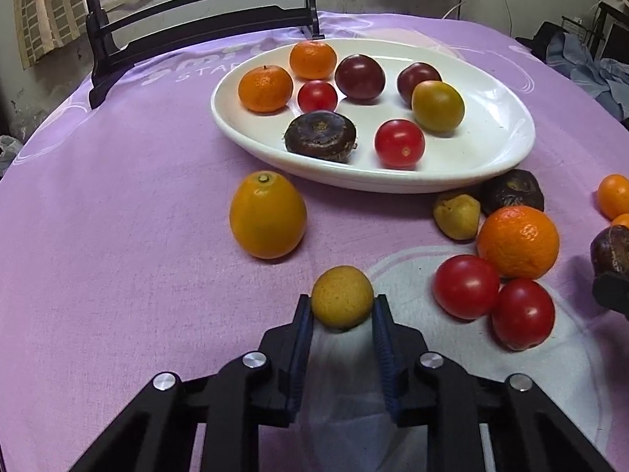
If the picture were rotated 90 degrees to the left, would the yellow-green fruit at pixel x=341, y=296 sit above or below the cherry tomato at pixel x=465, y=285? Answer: Below
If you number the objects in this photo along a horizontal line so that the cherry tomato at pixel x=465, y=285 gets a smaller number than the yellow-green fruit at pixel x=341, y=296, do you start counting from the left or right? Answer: Right
